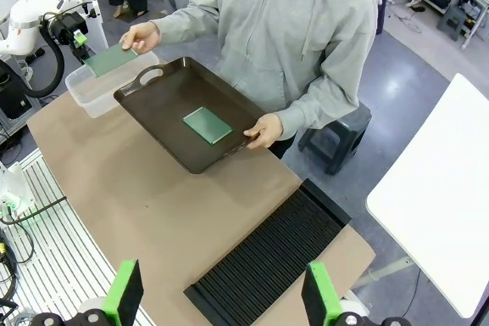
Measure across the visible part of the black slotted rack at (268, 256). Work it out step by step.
Real size ≈ 17.8 cm
Opposite edges: (247, 235), (292, 283)
Size in the image = √((292 − 247)² + (283 − 235)²) = 66 px
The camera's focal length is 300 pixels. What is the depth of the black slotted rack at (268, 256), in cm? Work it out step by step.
Depth = focal length × real size ÷ size in the image = 300 × 17.8 ÷ 66 = 80.9 cm
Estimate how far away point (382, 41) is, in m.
2.64
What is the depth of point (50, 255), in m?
0.94
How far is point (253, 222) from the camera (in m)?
0.85
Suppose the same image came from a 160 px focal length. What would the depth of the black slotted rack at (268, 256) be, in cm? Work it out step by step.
Depth = focal length × real size ÷ size in the image = 160 × 17.8 ÷ 66 = 43.2 cm
